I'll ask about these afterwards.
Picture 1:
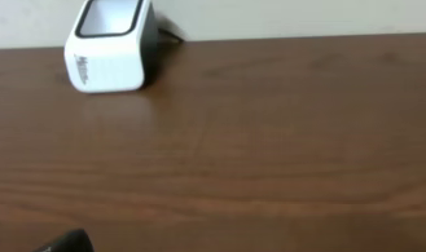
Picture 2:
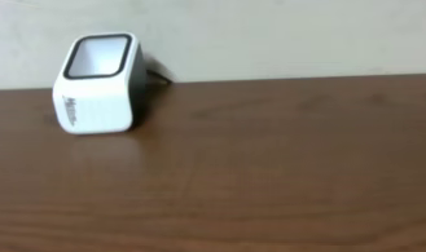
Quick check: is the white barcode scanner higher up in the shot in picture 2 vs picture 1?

No

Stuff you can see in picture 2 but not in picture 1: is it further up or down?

Up

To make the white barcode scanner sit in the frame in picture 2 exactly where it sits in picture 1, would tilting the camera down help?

Yes

